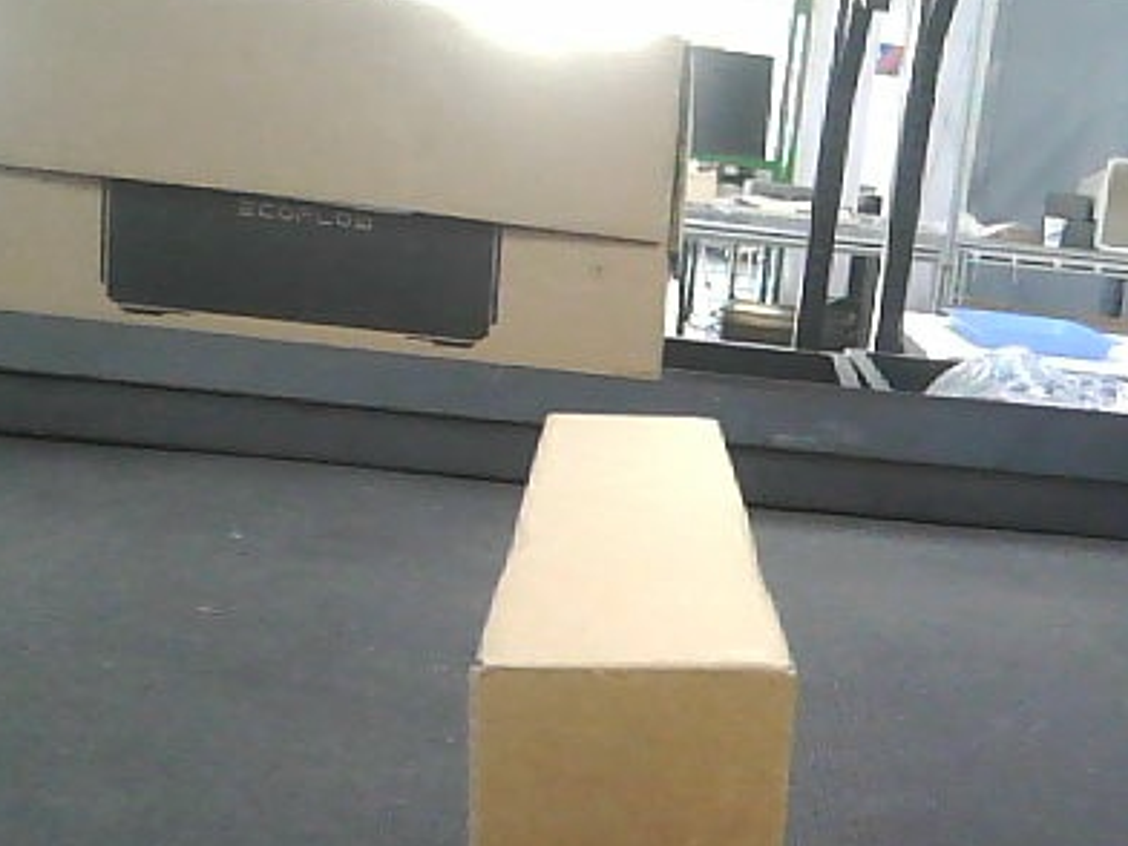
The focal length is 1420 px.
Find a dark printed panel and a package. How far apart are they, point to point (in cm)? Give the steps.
Dark printed panel: at (300, 260), depth ≈ 93.2 cm
Package: at (628, 689), depth ≈ 22.8 cm
Offset in the image plane ≈ 34.8 cm
Depth offset = 93.2 − 22.8 = 70.4 cm
Total distance = √(offset in the image plane² + depth offset²) = √(34.8² + 70.4²) = 78.5 cm
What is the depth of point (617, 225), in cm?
93.6
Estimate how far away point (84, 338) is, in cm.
90.5
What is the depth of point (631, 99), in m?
0.91
